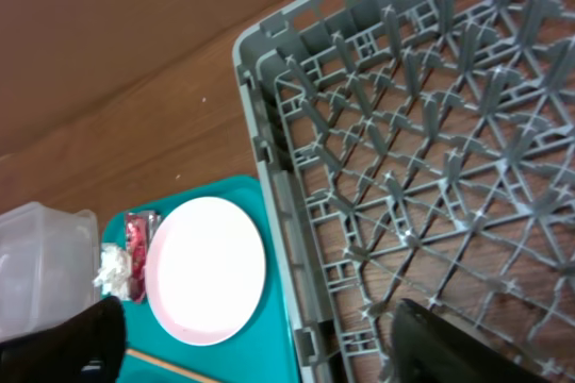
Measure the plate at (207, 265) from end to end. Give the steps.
Actual size ≈ 18.5 cm
Edges: (206, 197), (206, 345)
Size in the image = 345 - 197 = 148 px
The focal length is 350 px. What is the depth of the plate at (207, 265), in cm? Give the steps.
Distance from the camera = focal length * actual size / size in the image = 350 * 18.5 / 148 = 43.8 cm
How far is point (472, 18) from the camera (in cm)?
35.8
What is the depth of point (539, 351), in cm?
28.1
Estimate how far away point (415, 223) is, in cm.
34.9
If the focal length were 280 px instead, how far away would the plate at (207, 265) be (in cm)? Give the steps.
Distance from the camera = focal length * actual size / size in the image = 280 * 18.5 / 148 = 35.0 cm
